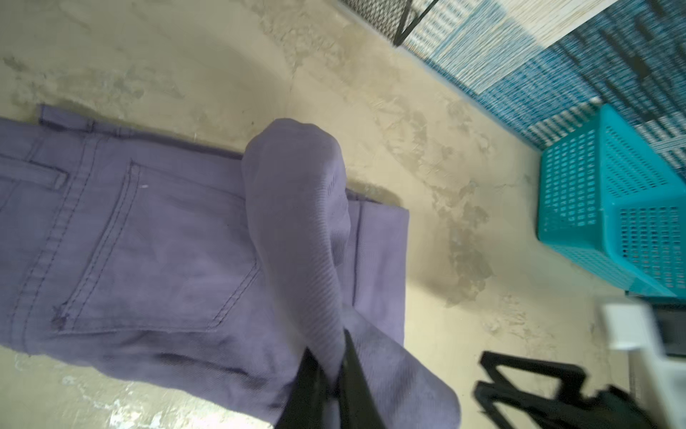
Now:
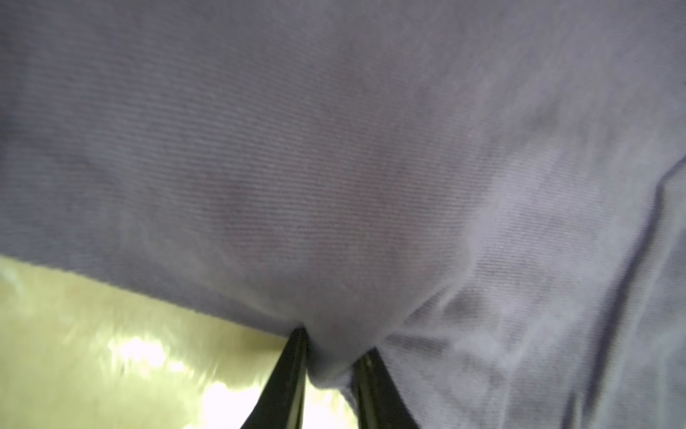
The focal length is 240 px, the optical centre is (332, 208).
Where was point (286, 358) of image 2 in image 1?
on the gripper
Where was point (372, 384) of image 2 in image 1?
on the gripper
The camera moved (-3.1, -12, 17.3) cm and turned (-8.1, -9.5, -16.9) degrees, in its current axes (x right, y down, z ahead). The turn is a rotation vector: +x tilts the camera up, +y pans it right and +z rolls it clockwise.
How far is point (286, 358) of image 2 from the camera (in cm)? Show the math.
In image 1: it moves with the camera, so can't triangulate
Estimated depth: about 7.6 cm
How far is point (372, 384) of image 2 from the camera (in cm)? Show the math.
In image 1: it moves with the camera, so can't triangulate
Estimated depth: about 6.6 cm
